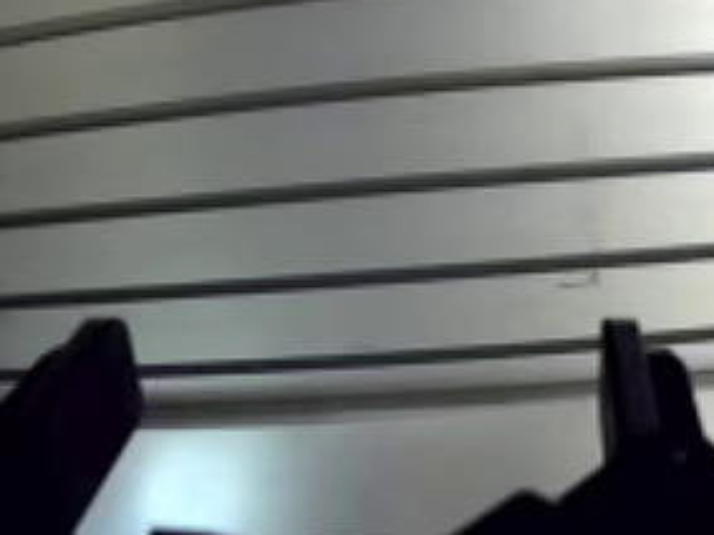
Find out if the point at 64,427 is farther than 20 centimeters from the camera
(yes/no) no
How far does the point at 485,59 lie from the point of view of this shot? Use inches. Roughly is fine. Close to 17 inches.
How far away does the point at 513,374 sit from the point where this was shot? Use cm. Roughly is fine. Maybe 52 centimeters.
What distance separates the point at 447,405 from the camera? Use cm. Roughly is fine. The point at 447,405 sits about 53 centimeters away.
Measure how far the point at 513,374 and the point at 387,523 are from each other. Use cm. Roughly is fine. It comes to 13 centimeters.
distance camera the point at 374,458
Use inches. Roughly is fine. Looks like 21 inches.
